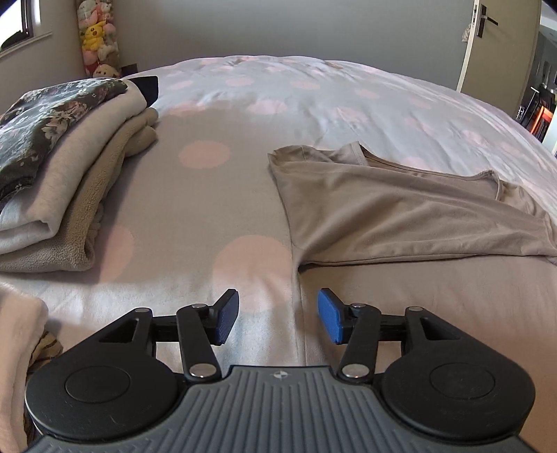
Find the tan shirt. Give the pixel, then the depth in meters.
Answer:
[400, 216], 0.244 meters

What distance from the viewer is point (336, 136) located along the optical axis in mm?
369

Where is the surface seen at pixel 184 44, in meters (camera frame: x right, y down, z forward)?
(-0.633, -1.254, 1.307)

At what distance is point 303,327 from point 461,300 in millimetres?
152

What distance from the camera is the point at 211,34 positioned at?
126.8 cm

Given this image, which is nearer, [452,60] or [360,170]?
[360,170]

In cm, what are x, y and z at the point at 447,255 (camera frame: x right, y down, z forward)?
(16.4, 2.2, 21.6)

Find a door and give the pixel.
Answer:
(501, 45)

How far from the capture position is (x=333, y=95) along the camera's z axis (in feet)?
1.649

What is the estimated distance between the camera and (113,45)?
114.7 cm

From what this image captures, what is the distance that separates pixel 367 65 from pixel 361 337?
1.790m

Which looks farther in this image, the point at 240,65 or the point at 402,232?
the point at 240,65

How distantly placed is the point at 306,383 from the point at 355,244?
0.586ft

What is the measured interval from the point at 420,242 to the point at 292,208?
128 mm

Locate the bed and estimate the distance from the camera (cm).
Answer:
[195, 209], 25.5 cm

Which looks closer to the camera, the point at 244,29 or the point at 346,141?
the point at 346,141

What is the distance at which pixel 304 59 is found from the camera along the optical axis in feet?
2.524

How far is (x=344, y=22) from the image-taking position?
1.177 metres

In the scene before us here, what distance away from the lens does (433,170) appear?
1.070 ft

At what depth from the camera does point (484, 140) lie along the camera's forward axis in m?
0.440
